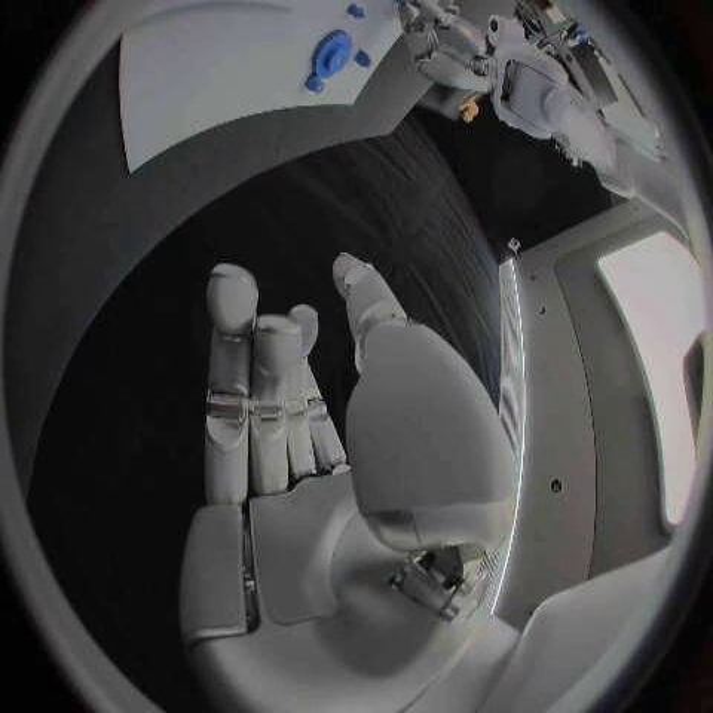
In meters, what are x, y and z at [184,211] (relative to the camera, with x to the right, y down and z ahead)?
(-0.224, -0.158, 0.191)

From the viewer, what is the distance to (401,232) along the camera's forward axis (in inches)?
43.02

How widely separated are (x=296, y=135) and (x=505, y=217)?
11.094ft

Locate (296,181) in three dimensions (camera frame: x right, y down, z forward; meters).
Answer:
(-0.229, -0.599, 0.719)

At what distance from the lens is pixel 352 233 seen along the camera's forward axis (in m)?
0.859

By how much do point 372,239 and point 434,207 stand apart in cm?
98.7

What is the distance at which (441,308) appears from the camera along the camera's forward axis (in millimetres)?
1198

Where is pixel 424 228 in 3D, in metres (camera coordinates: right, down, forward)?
(0.525, -0.735, 1.264)

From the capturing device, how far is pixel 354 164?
3.174 ft

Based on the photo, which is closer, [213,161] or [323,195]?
[213,161]

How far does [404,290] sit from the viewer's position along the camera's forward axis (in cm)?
100.3

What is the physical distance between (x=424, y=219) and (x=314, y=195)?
2.996 ft

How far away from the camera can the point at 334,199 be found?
0.831m

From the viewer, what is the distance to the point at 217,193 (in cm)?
22.6

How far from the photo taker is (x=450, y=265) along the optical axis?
55.37 inches

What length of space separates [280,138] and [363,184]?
0.902 metres

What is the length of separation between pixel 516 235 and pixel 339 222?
316.4 cm

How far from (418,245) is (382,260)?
0.404 m

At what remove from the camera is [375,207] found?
0.992 metres
